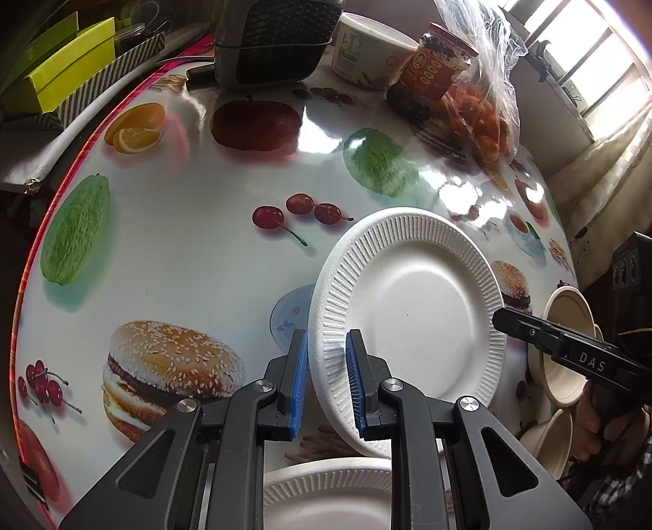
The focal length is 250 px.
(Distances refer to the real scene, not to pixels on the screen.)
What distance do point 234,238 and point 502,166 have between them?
1.398ft

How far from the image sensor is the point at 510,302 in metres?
0.208

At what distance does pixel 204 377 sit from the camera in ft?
0.391

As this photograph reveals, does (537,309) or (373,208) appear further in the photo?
(537,309)

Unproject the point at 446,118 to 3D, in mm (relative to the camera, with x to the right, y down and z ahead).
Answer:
(167, -212, 266)

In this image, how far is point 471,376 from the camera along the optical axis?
15.5 centimetres

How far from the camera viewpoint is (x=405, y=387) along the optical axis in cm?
7.6

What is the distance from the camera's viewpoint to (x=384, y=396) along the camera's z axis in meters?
0.073

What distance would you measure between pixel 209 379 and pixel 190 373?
0.011m

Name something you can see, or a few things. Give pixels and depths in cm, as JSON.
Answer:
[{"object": "printed table", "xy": [183, 253], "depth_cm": 13.7}, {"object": "white foam plate", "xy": [412, 301], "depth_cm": 15.6}]

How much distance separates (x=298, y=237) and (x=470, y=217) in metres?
0.186

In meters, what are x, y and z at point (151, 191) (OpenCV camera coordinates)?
(-0.123, -0.059, 0.141)

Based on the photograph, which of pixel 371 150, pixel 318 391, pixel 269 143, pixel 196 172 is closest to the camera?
pixel 318 391

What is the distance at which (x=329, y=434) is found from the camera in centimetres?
12.7

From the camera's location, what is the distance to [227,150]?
0.555 ft

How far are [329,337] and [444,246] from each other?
112mm

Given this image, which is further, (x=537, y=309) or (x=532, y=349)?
(x=537, y=309)

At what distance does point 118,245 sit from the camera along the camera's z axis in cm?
12.3
